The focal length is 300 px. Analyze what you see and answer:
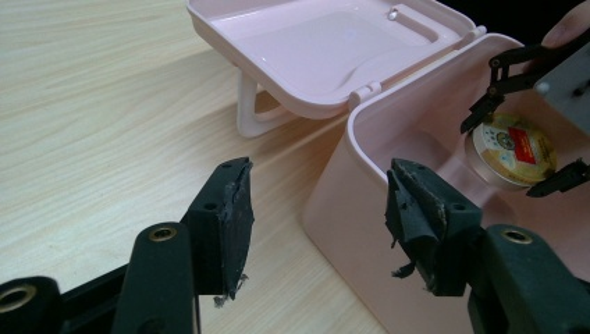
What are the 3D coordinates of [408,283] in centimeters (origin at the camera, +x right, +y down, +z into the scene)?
(6.7, 6.9, 17.8)

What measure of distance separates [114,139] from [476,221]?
281mm

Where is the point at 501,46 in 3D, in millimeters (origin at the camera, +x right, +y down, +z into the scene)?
(180, -105, 261)

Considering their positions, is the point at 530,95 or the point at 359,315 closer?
the point at 359,315

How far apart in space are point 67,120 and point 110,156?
0.06 m

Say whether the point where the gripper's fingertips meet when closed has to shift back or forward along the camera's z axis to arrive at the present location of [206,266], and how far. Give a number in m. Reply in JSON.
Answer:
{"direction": "back", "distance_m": 0.041}

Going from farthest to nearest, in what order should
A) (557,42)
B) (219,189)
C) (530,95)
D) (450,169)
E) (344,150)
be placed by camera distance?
(450,169), (530,95), (557,42), (344,150), (219,189)

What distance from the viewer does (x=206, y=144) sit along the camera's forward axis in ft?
0.93

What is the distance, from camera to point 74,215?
22.5 centimetres

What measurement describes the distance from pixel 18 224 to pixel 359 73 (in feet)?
0.88

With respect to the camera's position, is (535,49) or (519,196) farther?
(519,196)

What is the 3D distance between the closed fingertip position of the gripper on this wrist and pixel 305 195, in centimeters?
16.5

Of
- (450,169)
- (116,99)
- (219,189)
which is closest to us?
(219,189)

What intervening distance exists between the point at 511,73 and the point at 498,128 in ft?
0.16

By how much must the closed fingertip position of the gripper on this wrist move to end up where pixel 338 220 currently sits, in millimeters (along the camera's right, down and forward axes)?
(20, 29, 90)

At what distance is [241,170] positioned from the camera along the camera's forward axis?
89mm

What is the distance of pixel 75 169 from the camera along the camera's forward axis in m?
0.24

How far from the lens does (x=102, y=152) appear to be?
0.26 meters

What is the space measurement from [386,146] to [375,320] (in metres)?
0.17

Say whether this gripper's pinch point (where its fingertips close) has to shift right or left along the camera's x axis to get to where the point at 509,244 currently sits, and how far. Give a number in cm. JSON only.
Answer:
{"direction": "right", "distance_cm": 3.6}

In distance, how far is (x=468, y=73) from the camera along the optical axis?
277 mm

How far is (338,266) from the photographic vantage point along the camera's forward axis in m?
0.23

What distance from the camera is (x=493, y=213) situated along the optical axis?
312 millimetres

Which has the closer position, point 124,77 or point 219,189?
point 219,189

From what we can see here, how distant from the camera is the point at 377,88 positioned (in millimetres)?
179

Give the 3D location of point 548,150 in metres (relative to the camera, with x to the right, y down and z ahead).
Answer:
(0.217, -0.014, 0.255)

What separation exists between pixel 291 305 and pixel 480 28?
0.27 meters
